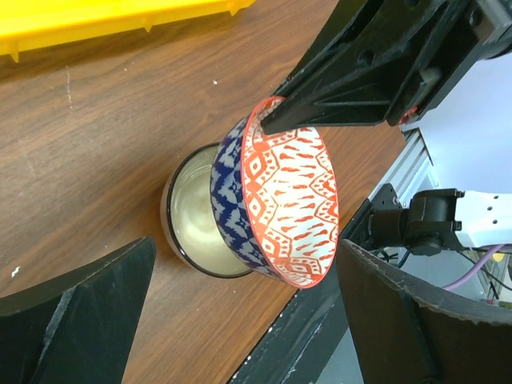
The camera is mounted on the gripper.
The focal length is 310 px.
The sideways correction needed to align the end effector with the patterned bowl @ x=274, y=194 is 2 centimetres to the right.
Looking down the gripper's axis, the fingertips are behind the patterned bowl @ x=274, y=194 by 8 centimetres.
